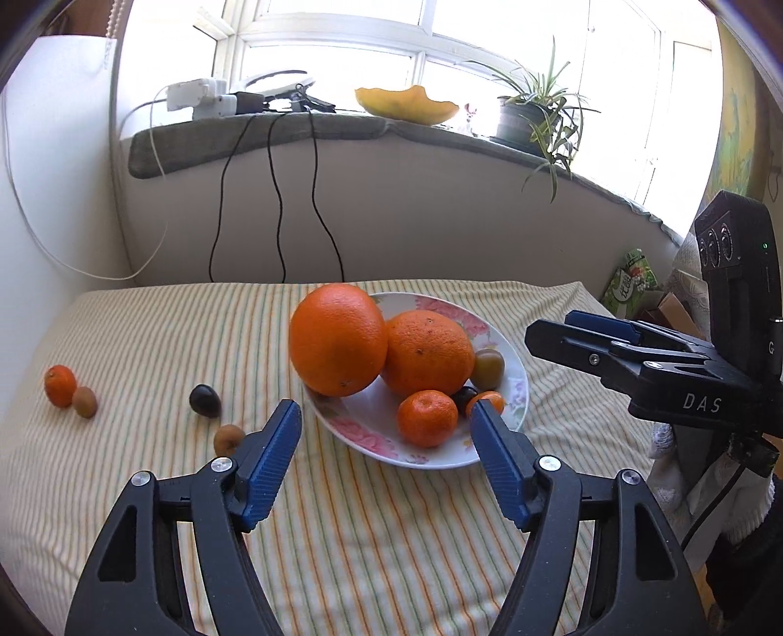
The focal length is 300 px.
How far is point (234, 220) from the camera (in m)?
0.399
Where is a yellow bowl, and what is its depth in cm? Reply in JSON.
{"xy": [406, 105], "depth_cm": 36.6}
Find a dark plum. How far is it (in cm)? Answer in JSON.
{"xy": [204, 400], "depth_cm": 18.0}
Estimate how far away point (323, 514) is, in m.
0.151
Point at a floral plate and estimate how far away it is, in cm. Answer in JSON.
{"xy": [426, 460], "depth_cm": 16.3}
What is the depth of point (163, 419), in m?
0.176
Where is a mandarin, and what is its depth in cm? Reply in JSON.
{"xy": [426, 419], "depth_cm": 17.0}
